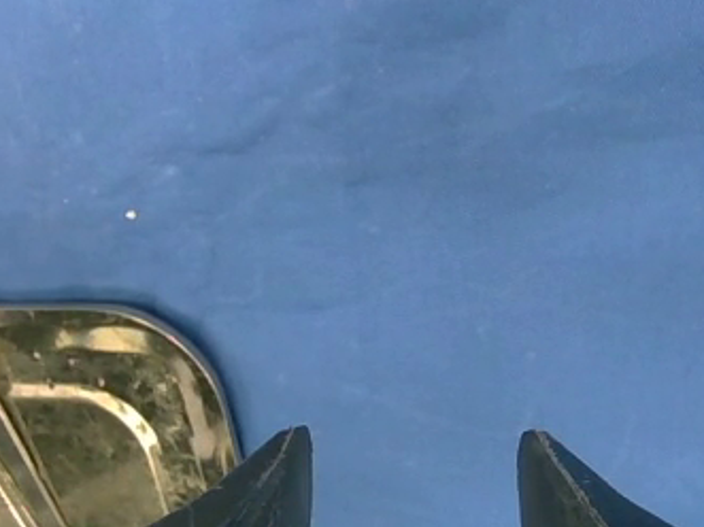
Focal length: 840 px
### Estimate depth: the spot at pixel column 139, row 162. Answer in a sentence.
The depth of the spot at pixel column 139, row 162 is 24.7 cm.

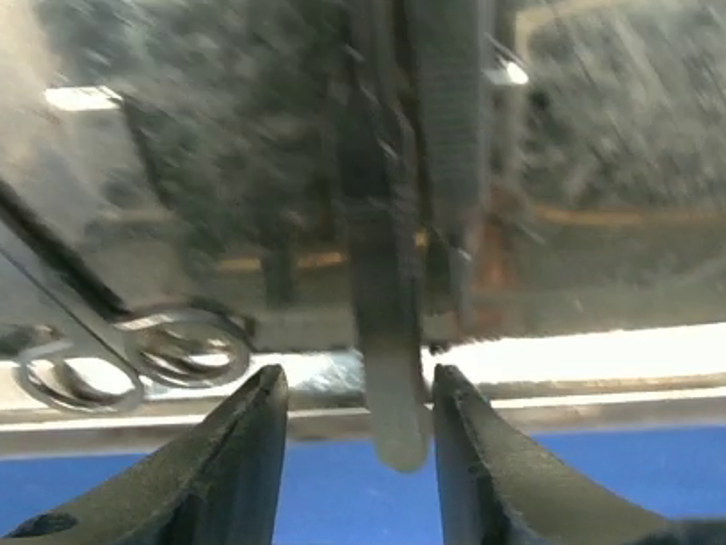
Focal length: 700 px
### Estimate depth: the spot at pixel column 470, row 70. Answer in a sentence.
The depth of the spot at pixel column 470, row 70 is 9.9 cm.

